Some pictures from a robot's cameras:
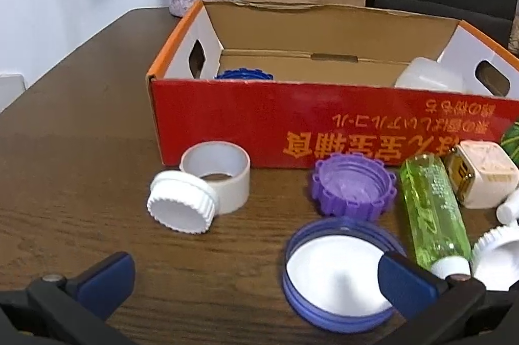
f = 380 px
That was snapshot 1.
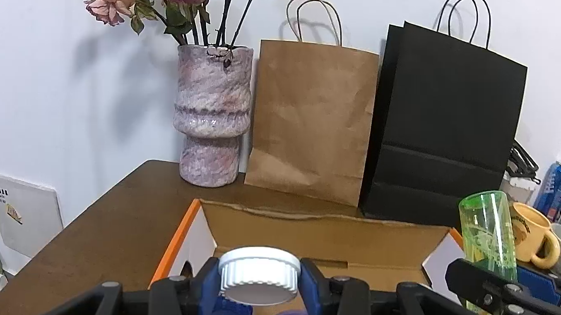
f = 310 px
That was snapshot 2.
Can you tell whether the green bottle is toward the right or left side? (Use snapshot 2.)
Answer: Right
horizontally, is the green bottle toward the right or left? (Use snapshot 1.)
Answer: Right
